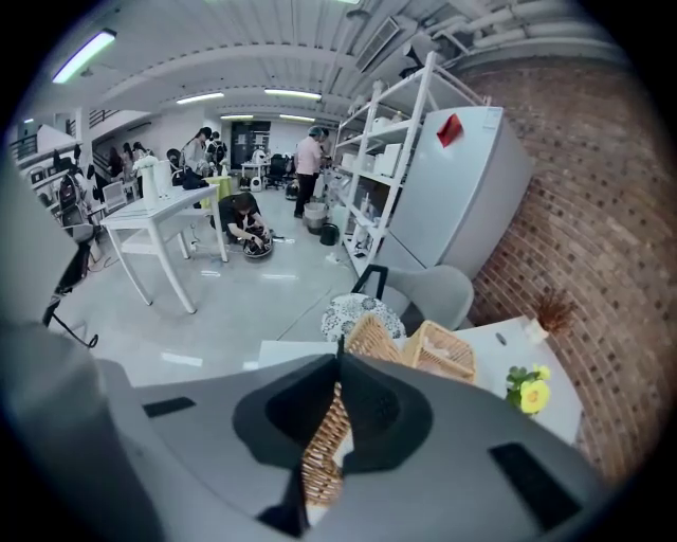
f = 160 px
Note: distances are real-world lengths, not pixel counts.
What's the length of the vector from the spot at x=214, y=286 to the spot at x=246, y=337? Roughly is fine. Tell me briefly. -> 0.7 m or so.
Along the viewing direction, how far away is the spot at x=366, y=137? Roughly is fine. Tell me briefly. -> 1.5 m from the camera.
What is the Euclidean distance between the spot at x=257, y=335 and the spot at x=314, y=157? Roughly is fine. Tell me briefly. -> Best guess: 2.8 m.
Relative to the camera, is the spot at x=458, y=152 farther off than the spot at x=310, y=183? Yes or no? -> no
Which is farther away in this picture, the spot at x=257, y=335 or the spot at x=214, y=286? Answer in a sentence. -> The spot at x=214, y=286 is further.
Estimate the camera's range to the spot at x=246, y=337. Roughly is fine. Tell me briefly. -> Close to 1.0 m.
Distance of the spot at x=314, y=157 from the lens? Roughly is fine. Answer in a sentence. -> I'd say 2.4 m.
